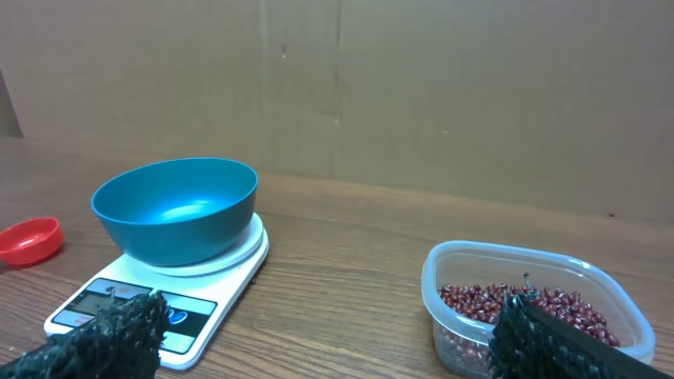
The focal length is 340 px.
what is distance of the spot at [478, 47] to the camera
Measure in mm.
509 mm
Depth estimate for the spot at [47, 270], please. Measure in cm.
39.5 cm
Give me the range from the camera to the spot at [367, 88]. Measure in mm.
579 mm
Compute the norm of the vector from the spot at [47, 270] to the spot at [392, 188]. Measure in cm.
50.5 cm
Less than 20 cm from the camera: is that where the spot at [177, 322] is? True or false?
false
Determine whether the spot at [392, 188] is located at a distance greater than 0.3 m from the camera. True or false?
true
